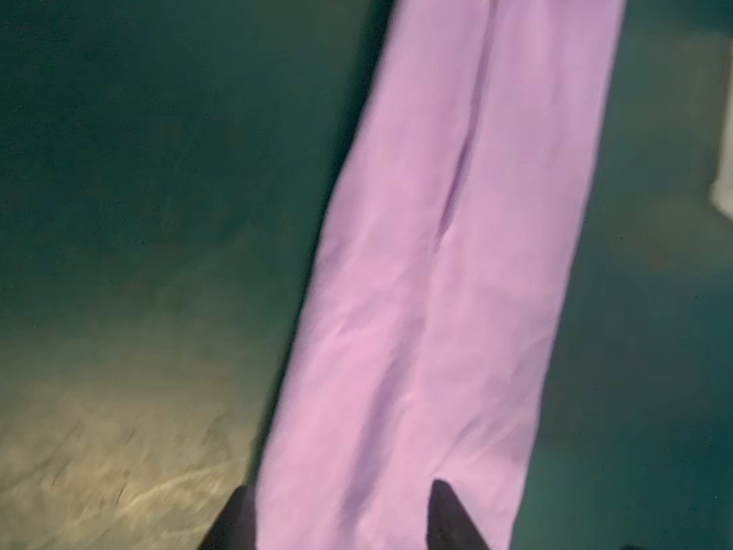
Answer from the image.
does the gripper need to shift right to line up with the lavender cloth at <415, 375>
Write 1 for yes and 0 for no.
1
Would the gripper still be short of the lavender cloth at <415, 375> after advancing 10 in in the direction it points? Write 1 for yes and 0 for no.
0
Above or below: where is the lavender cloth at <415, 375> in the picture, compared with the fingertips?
above
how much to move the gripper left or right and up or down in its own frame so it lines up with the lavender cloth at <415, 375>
right by 1.7 in; down by 3.8 in
